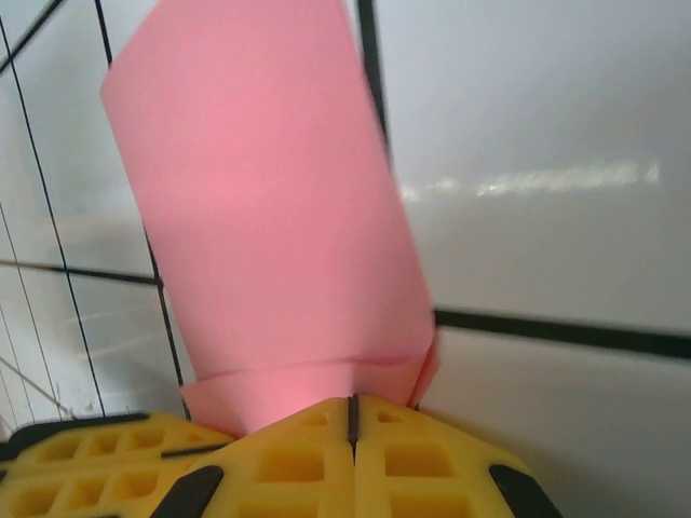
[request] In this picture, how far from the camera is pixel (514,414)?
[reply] Measured from the camera, pixel (514,414) is 7.2 centimeters away.
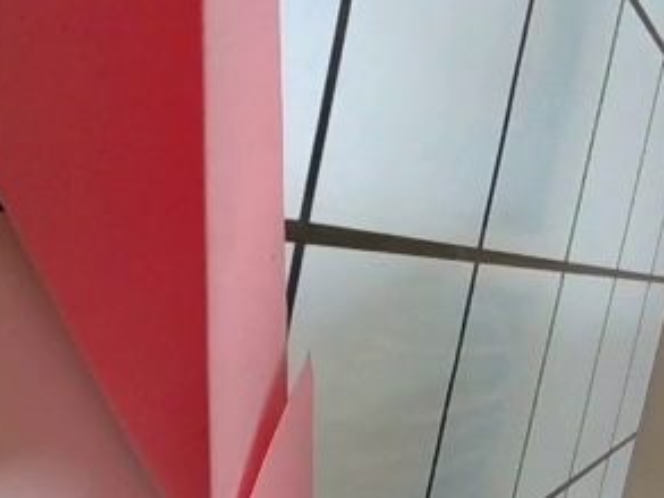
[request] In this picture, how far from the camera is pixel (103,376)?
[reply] Measured from the camera, pixel (103,376) is 11.3 centimeters away.
